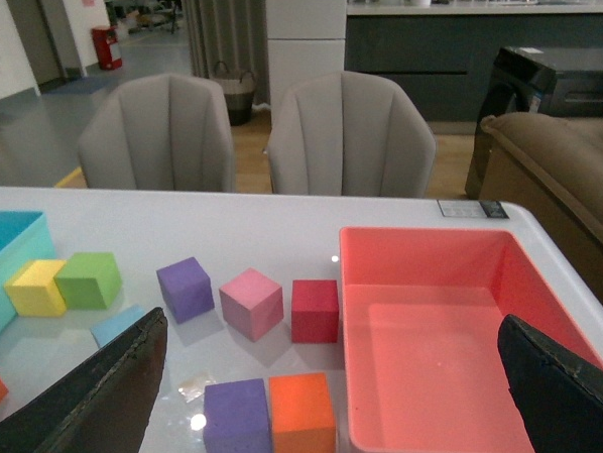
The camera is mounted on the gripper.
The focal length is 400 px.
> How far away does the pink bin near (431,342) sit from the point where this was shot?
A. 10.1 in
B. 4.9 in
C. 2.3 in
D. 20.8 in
D. 20.8 in
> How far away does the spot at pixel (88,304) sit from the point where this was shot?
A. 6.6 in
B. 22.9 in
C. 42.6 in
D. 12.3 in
B. 22.9 in
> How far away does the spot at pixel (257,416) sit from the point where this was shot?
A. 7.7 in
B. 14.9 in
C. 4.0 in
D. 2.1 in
B. 14.9 in
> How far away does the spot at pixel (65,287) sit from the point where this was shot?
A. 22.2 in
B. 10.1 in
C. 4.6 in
A. 22.2 in
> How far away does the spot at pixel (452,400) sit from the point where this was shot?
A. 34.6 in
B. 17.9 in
B. 17.9 in
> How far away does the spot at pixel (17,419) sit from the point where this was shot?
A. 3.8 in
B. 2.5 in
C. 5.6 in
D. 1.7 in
B. 2.5 in
